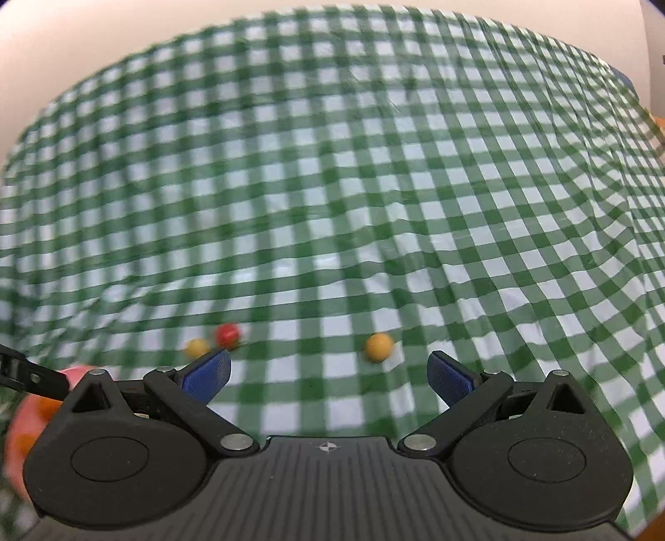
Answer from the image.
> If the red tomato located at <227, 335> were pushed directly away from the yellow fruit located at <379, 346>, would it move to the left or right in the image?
left
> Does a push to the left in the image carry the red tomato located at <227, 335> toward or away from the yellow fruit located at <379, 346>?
away from
